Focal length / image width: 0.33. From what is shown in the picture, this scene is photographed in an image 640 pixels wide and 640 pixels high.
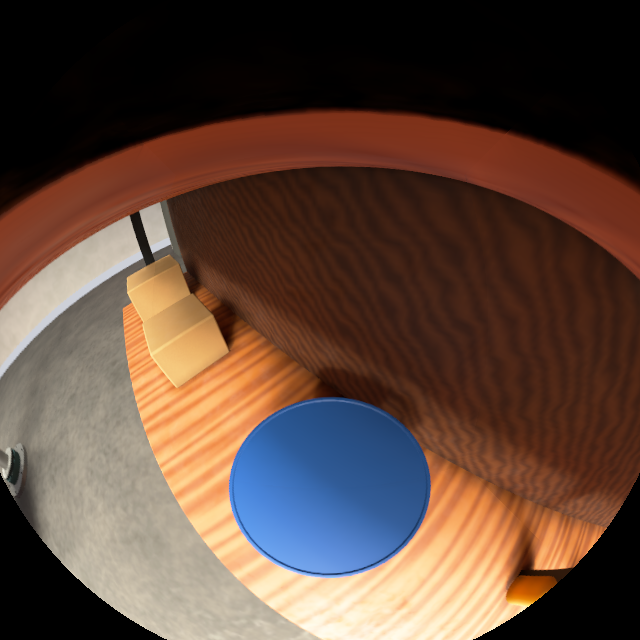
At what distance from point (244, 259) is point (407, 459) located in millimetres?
550

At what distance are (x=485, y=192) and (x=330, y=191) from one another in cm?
19.2

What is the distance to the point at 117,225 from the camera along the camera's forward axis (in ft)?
9.43

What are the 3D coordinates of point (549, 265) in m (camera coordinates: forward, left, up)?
(0.113, -0.218, 0.052)

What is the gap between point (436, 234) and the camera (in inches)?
7.54

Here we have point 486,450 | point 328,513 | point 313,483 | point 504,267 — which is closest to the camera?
point 504,267

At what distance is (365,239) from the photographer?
0.848 ft

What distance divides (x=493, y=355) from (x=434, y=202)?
0.635 ft

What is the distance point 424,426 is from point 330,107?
0.48 meters

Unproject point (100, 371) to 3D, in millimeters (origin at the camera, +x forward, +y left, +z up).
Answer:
(1027, 1762, -413)

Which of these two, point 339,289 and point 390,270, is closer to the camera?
point 390,270

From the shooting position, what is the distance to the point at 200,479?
1.117 ft

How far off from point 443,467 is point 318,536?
0.35 m

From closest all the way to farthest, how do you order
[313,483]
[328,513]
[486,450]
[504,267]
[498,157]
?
1. [498,157]
2. [504,267]
3. [328,513]
4. [313,483]
5. [486,450]

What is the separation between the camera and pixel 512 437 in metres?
0.21

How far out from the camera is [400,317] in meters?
0.28

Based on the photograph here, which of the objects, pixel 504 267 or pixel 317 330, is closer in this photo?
pixel 504 267

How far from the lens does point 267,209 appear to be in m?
0.36

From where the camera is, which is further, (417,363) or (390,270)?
(417,363)

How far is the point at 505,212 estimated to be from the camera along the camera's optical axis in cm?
12.6

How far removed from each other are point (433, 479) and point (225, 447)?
48.4cm

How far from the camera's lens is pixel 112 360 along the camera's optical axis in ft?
3.69

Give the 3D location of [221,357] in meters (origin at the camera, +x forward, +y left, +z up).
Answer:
(0.631, 0.317, -0.121)
